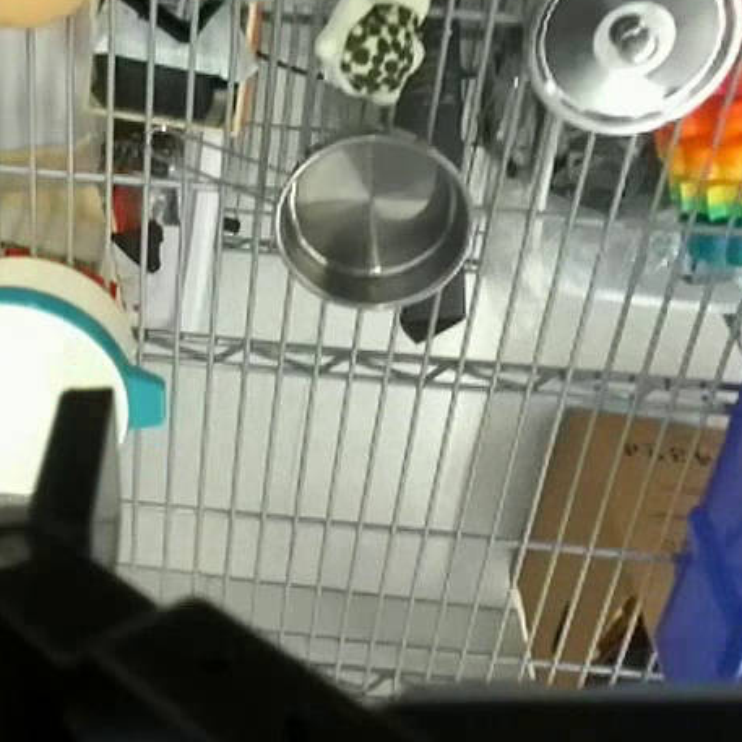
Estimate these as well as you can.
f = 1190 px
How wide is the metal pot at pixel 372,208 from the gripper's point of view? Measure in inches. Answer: 3.9 in
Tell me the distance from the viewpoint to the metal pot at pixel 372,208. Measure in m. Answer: 0.610 m
